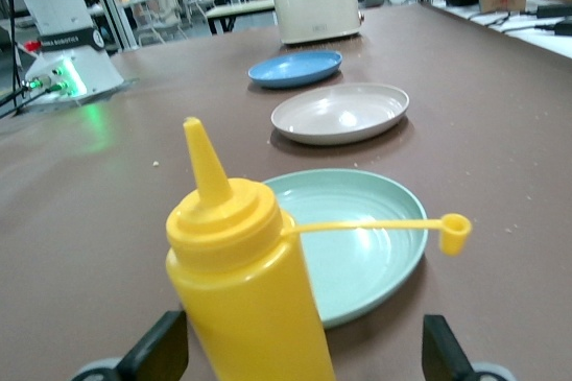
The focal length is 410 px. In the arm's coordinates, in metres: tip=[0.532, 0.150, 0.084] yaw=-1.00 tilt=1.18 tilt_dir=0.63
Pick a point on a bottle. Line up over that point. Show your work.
Bottle: pixel (251, 301)
Spot straight below the gripper: (309, 323)
Gap right in the picture ≈ -0.010 m
Gap up in the picture ≈ -0.022 m (measured in the arm's xy plane; from this camera angle, the point appears above the landing spot)
Picture right, in the arm's axes = (cos(yaw), sin(yaw)) = (cos(-1.00), sin(-1.00)) = (0.540, -0.841)
Picture up, in the arm's axes = (-sin(yaw), cos(yaw)) = (0.841, 0.540)
Move = gap right × picture right + gap up × picture up = -0.010 × (0.540, -0.841) + (-0.022) × (0.841, 0.540) = (-0.024, -0.003) m
Goal = tip + move = (0.532, 0.150) + (-0.024, -0.003) = (0.508, 0.147) m
Distance to move = √((-0.024)² + (-0.003)²) = 0.024 m
Lined up before moving (within 0.02 m)? 0.024 ≥ 0.02, so no
